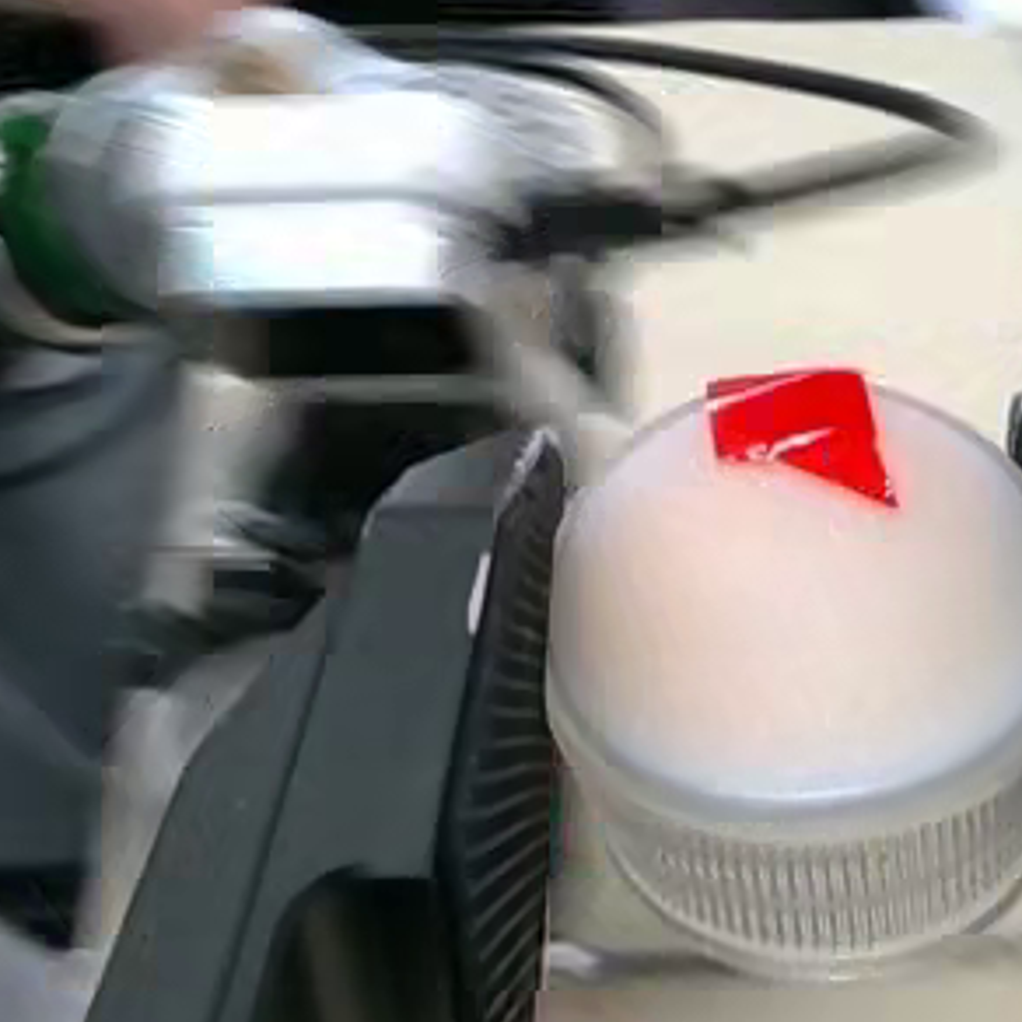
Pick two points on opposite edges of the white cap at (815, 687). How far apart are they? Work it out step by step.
Physical size ~ 4.0 cm
Opposite edges: (815, 369), (815, 971)
Size in the image = 971 - 369 = 602 px
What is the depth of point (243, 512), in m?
0.212
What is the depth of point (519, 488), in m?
0.086
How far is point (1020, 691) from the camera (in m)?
0.082
